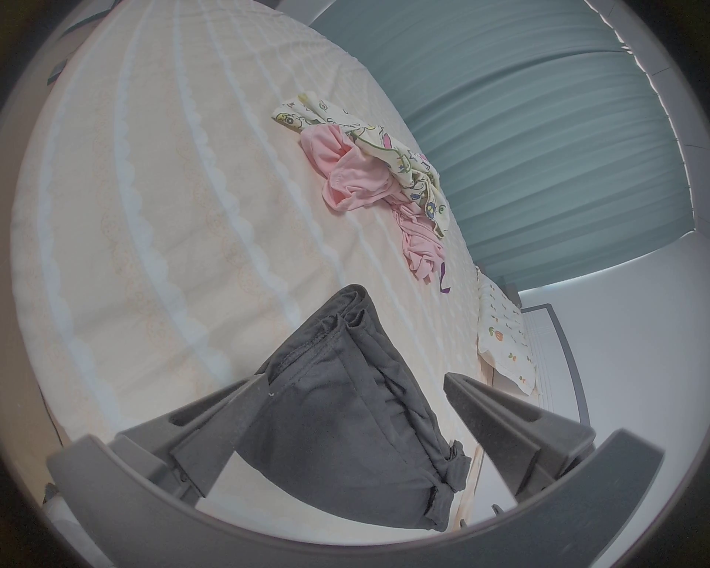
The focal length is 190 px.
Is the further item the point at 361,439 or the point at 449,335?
the point at 449,335

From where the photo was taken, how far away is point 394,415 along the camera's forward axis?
228 millimetres

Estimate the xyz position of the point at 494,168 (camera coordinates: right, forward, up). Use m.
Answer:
(0.989, 1.037, 0.818)

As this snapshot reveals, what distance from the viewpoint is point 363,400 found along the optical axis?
0.18 metres

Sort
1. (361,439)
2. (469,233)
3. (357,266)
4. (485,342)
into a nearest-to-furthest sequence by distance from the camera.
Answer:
(361,439) → (357,266) → (485,342) → (469,233)

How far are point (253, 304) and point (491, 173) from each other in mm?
1618

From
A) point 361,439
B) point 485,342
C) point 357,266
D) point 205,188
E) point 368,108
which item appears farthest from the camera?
point 485,342

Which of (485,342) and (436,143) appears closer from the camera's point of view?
(485,342)

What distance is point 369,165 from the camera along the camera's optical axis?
24.9cm

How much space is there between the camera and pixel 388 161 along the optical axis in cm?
23.4

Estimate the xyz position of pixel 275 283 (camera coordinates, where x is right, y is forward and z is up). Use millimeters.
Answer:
(-71, 165, 0)

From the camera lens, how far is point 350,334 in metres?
0.19

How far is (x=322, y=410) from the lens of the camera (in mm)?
145

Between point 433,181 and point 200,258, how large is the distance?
42.1cm

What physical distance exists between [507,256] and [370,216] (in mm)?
1553

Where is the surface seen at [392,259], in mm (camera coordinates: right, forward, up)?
(67, 328, 43)

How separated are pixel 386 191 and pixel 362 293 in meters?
0.20

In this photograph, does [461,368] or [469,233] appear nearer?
[461,368]

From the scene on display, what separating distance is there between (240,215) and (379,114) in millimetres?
741

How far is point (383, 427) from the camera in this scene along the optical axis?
0.20 meters

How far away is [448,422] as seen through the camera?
0.36 m

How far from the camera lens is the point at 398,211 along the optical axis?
0.38m

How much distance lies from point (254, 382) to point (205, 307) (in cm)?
7.6
